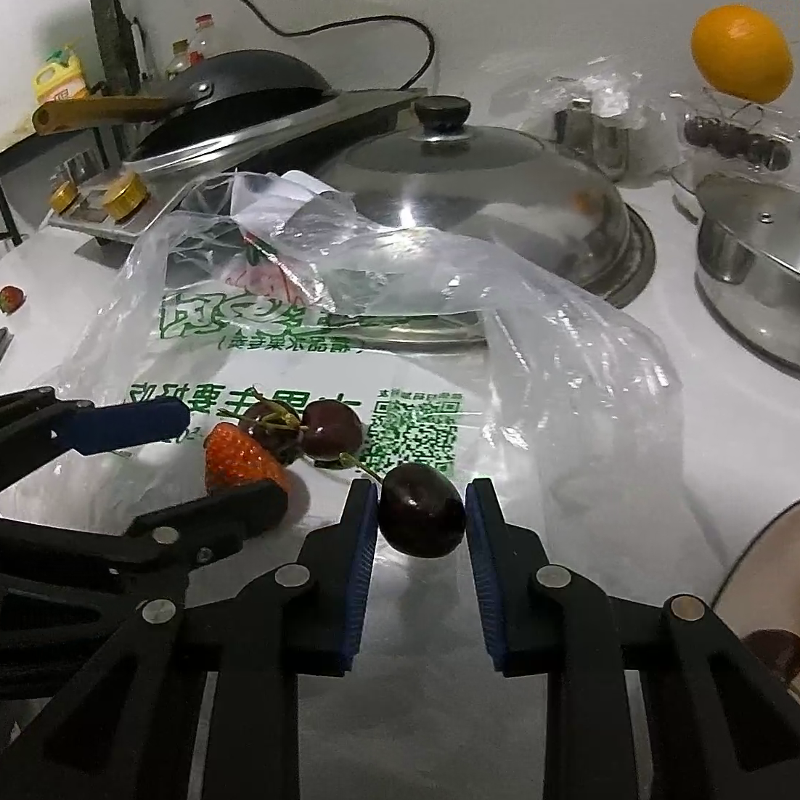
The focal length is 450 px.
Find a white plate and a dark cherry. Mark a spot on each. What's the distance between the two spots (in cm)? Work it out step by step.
White plate: pixel (774, 585), depth ~ 10.4 cm
Dark cherry: pixel (419, 507), depth ~ 11.6 cm
Offset in the image plane ~ 12.7 cm
Depth offset = 11.6 - 10.4 = 1.2 cm
Distance = sqrt(offset in the image plane**2 + depth offset**2) = sqrt(12.7**2 + 1.2**2) = 12.8 cm
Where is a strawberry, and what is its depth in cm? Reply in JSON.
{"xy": [234, 457], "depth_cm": 15.0}
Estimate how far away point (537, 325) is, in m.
0.143
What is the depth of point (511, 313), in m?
0.151
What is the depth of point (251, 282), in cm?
25.4
